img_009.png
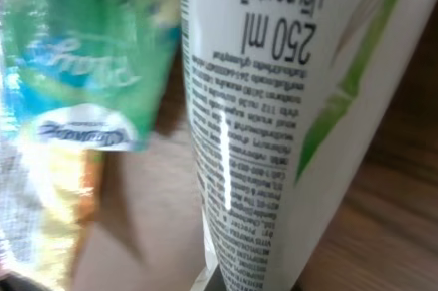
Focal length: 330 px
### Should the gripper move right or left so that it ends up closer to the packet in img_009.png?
left

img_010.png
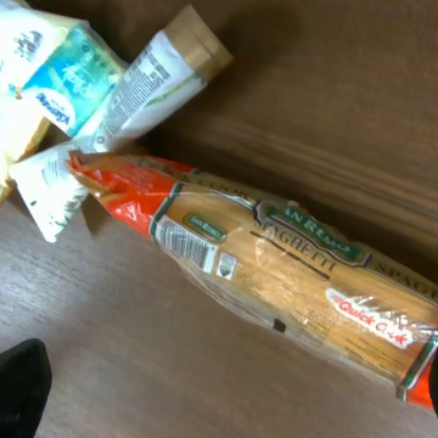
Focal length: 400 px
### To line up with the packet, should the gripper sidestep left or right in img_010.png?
right

